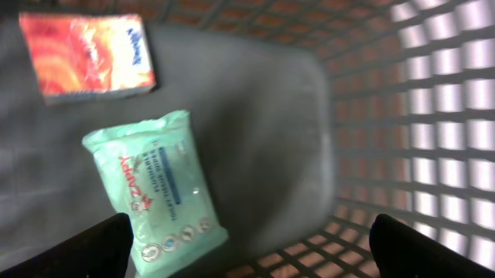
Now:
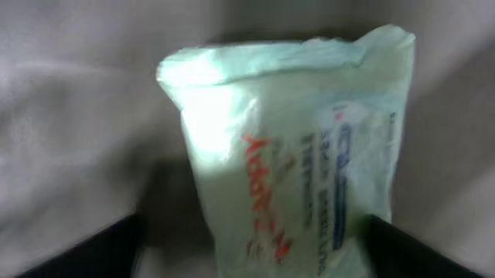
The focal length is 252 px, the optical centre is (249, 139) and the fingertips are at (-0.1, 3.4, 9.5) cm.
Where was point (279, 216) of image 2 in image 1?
[141, 188]
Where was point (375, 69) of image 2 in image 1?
[171, 126]
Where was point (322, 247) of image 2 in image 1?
[169, 202]
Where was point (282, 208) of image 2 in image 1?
[142, 184]
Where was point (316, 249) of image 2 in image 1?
[165, 203]
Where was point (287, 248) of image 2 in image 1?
[149, 202]
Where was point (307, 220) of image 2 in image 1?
[155, 189]
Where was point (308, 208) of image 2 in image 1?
[154, 183]
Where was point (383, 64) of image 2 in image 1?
[174, 124]
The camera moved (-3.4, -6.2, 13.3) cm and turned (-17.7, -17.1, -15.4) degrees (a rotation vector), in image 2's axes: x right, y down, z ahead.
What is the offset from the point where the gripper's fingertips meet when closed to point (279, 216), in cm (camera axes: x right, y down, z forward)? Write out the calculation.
In image 1: (141, 188)
Lens distortion: small
Corrected for the turn = (141, 188) rotated by (17.7, 17.1, 15.4) degrees = (223, 91)
Shift in y = 91 - 216 = -125 px
Pixels from centre = 91 - 139 = -48 px
Depth = (focal length × move down - pixels from centre × move ahead) / shift = (252 × (-6.2) - (-48) × 13.3) / (-125) = (-1562.4 - (-638.4)) / (-125) = -924 / (-125) = 7.4 cm
Right of the camera = (x - centre x) × depth / focal length = (279 - 249) × 7.4 / 252 = 0.9 cm
Down from the camera = (y - centre y) × depth / focal length = (216 - 139) × 7.4 / 252 = 2.3 cm
From the fingertips = (right, down, depth) - fingertips = (0.9, 2.3, 7.4) - (-0.1, 3.4, 9.5) = (1.0, -1.1, -2.1) cm
Would closing now pinch that exact spot? no
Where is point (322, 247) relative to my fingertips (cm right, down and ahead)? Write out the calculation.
In image 1: (169, 202)
Lens distortion: small
Corrected for the turn = (169, 202) rotated by (17.7, 17.1, 15.4) degrees = (245, 110)
Shift in y = 110 - 247 = -137 px
Pixels from centre = 110 - 139 = -29 px
Depth = (focal length × move down - pixels from centre × move ahead) / shift = (252 × (-6.2) - (-29) × 13.3) / (-137) = (-1562.4 - (-385.7)) / (-137) = -1176.7 / (-137) = 8.6 cm
Right of the camera = (x - centre x) × depth / focal length = (322 - 249) × 8.6 / 252 = 2.5 cm
Down from the camera = (y - centre y) × depth / focal length = (247 - 139) × 8.6 / 252 = 3.7 cm
From the fingertips = (right, down, depth) - fingertips = (2.5, 3.7, 8.6) - (-0.1, 3.4, 9.5) = (2.6, 0.3, -0.9) cm
Would closing now pinch that exact spot? maybe
